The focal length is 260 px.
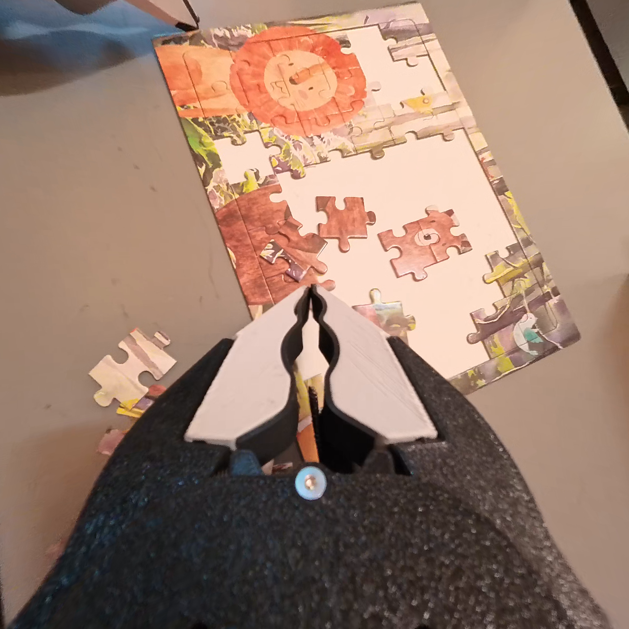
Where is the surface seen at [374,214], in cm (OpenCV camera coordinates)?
(4.3, -7.0, 18.6)

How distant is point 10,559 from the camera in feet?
0.420

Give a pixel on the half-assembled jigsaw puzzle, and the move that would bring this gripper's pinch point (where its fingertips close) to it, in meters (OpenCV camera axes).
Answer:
(374, 177), offset (0.044, -0.084, 0.039)

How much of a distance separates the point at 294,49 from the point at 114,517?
28.0 cm

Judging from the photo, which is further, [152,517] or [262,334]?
[262,334]

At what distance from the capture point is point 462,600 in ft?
0.126

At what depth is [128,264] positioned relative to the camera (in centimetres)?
15.8

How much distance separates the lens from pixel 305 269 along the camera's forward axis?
0.565 feet

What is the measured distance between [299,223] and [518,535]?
0.171 metres

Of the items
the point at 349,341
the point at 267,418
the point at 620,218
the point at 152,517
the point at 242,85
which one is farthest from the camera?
the point at 620,218

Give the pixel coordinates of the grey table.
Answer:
[102, 204]

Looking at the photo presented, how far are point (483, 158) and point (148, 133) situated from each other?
0.800ft

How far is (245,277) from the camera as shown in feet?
0.546

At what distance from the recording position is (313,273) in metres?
0.173

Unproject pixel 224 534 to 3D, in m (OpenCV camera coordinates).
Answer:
(-0.015, 0.037, 0.045)

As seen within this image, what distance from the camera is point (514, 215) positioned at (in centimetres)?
20.3

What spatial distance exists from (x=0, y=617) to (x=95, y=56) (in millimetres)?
316

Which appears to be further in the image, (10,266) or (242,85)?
(242,85)

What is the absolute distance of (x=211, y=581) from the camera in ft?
0.132
